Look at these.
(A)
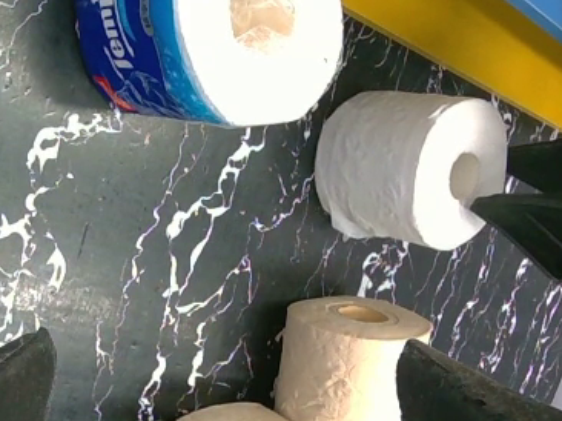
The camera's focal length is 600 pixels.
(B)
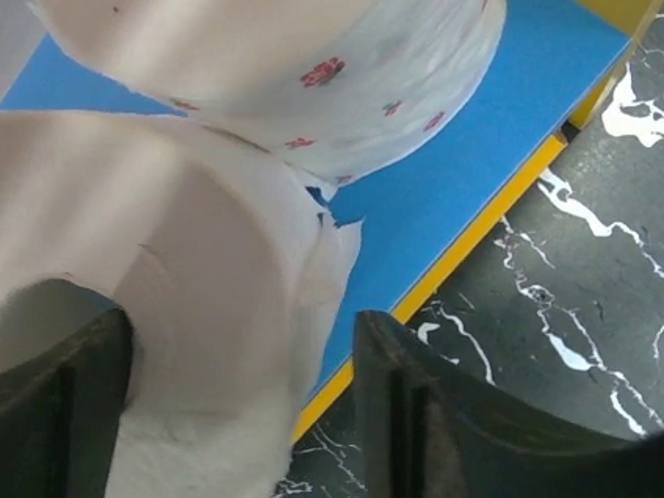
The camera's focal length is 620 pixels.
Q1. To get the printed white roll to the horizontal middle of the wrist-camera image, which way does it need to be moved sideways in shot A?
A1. left

